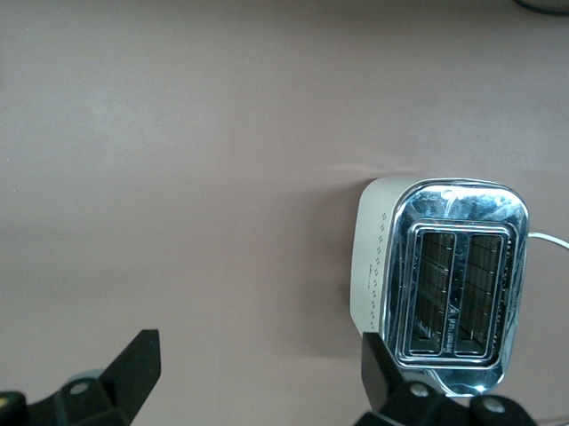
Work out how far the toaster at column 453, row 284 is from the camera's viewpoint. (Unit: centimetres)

37.5 centimetres

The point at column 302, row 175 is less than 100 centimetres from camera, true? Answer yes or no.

Yes

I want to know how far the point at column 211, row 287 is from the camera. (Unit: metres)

0.548 metres

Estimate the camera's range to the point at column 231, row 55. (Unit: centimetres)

50.4 centimetres

